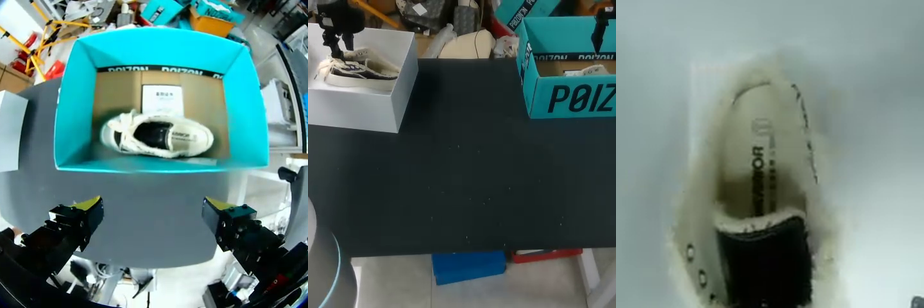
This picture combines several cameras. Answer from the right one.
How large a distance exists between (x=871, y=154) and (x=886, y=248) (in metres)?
0.070

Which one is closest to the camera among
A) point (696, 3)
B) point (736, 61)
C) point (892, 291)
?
point (696, 3)

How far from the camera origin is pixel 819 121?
23.4cm

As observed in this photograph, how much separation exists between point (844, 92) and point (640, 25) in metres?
0.157

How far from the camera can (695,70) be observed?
264 millimetres

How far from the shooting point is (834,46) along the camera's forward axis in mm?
234

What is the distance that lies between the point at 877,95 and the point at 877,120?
2.0 cm

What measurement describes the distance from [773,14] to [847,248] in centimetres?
17.5

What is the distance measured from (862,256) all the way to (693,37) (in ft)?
0.675

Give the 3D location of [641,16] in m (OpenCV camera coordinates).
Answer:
(-0.086, -0.088, 0.177)

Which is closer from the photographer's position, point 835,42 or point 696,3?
point 696,3

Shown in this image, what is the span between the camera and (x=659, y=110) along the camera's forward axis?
0.226 meters

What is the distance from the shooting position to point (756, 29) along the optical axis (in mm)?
216

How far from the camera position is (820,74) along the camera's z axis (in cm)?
23.6

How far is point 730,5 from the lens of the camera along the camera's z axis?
0.182 meters

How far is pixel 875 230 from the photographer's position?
21.3 cm

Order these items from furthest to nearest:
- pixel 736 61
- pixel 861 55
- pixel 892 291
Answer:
1. pixel 736 61
2. pixel 861 55
3. pixel 892 291

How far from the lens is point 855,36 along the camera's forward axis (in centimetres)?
22.9

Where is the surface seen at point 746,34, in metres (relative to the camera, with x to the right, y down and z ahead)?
(-0.020, -0.089, 0.225)

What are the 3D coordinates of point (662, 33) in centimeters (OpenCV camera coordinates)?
(-7.9, -8.6, 20.2)

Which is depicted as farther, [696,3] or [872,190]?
[872,190]

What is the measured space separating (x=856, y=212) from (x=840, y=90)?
0.093 meters

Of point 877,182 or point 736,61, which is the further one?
point 736,61
